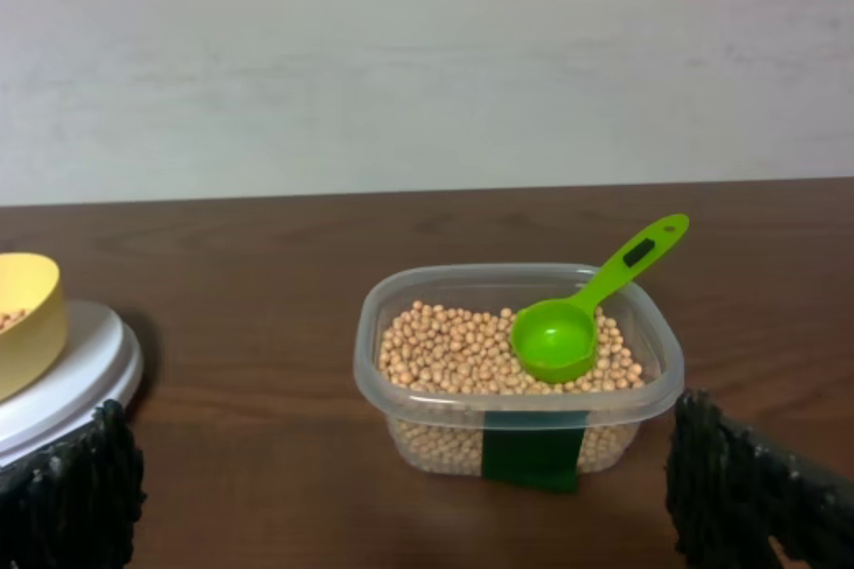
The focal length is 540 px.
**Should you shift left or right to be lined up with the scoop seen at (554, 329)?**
Right.

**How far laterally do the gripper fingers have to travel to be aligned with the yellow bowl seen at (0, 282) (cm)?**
Left by 26.2 cm.

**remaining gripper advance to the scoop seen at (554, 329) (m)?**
0.179 m.

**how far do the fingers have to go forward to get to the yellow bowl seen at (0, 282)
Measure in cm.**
24.1 cm.

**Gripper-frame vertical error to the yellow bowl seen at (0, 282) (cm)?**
Down by 8.3 cm.

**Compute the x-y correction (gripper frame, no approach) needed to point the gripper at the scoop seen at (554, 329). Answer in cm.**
Right by 8.6 cm and down by 7.9 cm.

